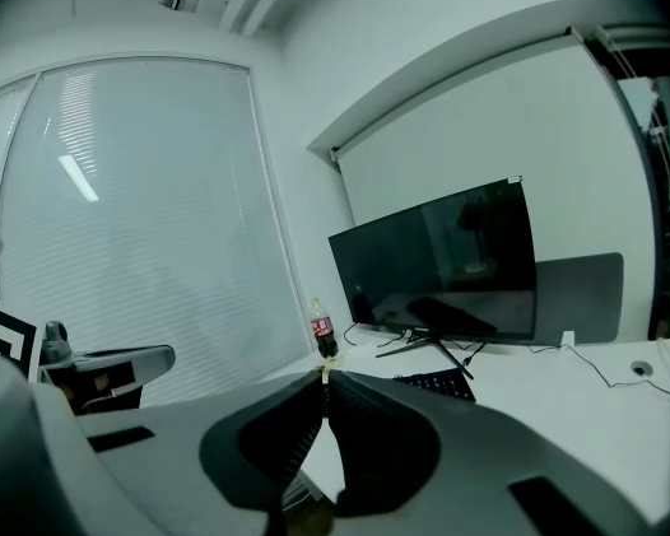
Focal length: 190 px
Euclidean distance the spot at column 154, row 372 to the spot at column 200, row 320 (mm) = 584
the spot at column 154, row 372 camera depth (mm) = 114
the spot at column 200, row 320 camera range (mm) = 588
